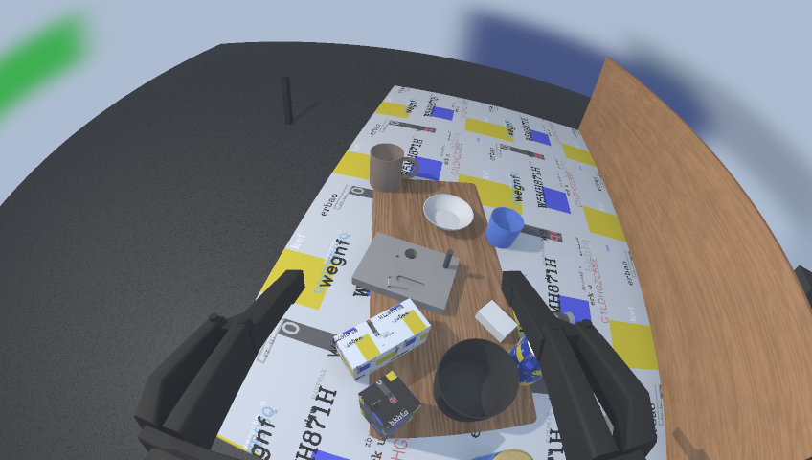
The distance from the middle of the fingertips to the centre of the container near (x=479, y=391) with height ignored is 141 millimeters.
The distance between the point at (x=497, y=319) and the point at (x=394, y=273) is 208 millimeters.
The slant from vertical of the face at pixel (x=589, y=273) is 90°.
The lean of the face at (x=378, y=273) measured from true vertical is 90°.
